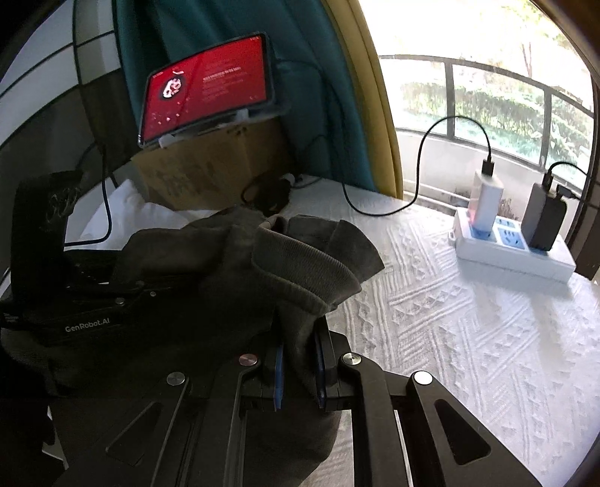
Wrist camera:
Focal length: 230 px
Query: The point at column 252, row 371 or the point at column 196, row 262: which one is nearer the camera?
Result: point at column 252, row 371
Query: Which sits in front relative to the camera, the point at column 300, row 272 or the point at column 287, row 114?
Result: point at column 300, row 272
Query: Which is further off, the point at column 373, row 281 or the point at column 348, row 252?
Result: point at column 373, row 281
Query: Estimate depth: the point at column 484, row 242. (in mm) Digits only.
Result: 185
Query: Checking: how far is the point at column 484, row 242 from the point at column 373, row 281, in mm? Digits only.
Result: 133
